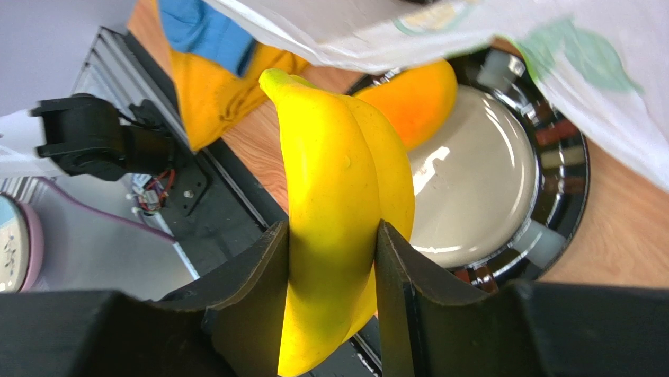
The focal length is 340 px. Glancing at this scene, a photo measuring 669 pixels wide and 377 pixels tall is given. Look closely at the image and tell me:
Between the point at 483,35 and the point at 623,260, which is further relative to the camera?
the point at 623,260

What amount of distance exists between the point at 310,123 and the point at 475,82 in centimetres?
21.2

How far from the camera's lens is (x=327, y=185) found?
123 mm

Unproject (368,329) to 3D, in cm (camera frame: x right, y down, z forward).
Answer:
(3.4, 14.1, 34.2)

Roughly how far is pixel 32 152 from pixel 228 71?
0.22 metres

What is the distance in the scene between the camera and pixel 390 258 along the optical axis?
10.0 centimetres

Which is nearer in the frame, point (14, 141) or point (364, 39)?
point (364, 39)

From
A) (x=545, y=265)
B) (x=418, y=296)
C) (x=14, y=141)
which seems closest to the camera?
(x=418, y=296)

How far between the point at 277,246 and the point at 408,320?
0.06 meters

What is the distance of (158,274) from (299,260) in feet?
1.48

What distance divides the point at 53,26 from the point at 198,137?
367 millimetres

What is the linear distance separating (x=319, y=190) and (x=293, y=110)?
35 millimetres

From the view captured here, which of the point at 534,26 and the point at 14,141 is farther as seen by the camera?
the point at 14,141

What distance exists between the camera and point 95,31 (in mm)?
605

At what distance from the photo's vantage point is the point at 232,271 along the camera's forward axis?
0.09 meters

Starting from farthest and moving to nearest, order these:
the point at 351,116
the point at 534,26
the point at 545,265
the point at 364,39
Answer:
the point at 545,265 > the point at 364,39 > the point at 534,26 > the point at 351,116

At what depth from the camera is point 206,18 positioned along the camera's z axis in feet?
1.42

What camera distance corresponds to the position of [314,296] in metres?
0.13

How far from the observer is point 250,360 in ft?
0.26

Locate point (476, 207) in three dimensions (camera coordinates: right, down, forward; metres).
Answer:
(0.118, 0.016, 0.285)

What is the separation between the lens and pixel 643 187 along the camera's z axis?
0.789 ft

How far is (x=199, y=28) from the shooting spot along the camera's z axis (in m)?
0.43

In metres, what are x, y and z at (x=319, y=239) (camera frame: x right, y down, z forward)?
(-0.005, 0.019, 0.126)
